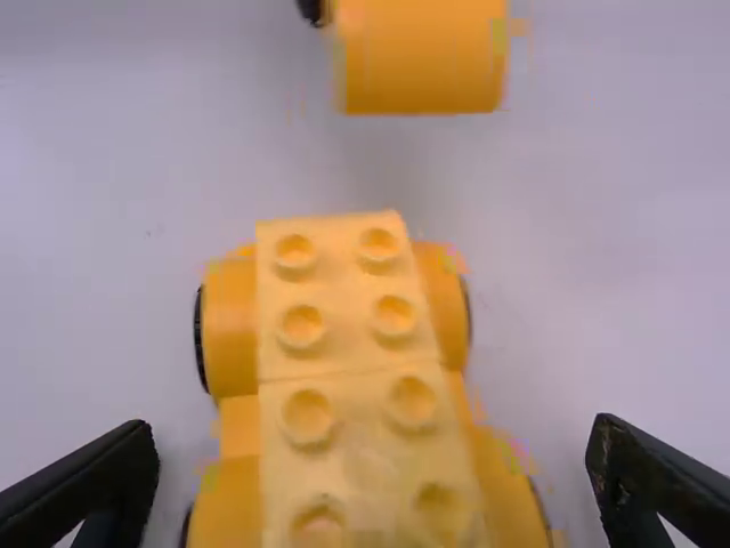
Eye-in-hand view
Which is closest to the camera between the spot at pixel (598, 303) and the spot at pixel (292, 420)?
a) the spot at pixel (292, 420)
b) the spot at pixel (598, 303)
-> a
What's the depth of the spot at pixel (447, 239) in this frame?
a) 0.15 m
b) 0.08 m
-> a
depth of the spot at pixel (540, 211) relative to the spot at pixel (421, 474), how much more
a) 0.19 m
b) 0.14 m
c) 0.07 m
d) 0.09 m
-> d
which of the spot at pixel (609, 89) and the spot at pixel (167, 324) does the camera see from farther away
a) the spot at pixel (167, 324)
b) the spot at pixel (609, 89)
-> b
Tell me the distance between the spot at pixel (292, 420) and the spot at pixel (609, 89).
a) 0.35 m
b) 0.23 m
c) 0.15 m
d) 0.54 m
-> b
